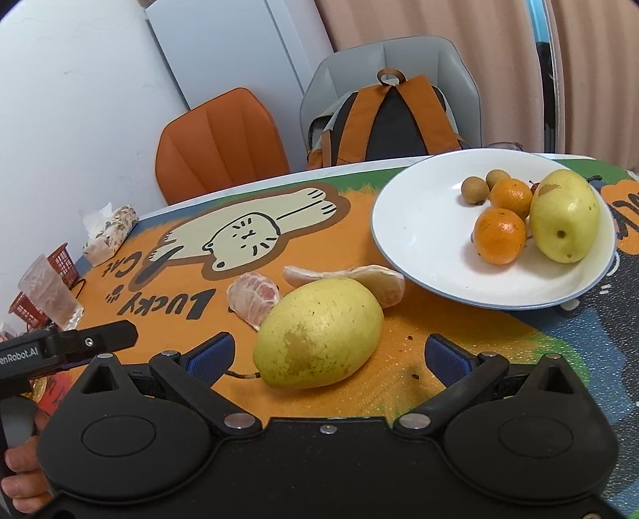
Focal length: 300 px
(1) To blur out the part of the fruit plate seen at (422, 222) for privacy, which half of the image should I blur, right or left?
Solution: right
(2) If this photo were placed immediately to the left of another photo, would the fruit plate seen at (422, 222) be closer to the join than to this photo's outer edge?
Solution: yes
